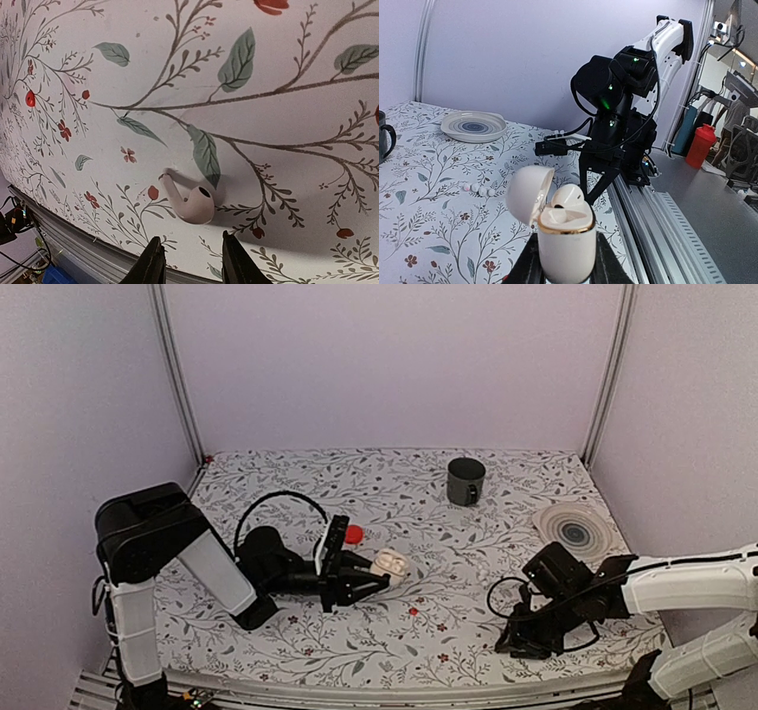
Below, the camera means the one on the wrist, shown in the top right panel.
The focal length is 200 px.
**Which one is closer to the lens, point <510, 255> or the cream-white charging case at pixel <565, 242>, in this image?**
The cream-white charging case at pixel <565, 242>.

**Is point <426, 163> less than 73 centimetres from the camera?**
Yes.

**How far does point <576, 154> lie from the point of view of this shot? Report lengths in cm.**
53.9 centimetres.

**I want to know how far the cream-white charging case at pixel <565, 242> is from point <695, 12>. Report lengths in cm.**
87.2 centimetres.

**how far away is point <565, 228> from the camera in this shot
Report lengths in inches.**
2.4 inches.

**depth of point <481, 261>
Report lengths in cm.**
19.3 centimetres.

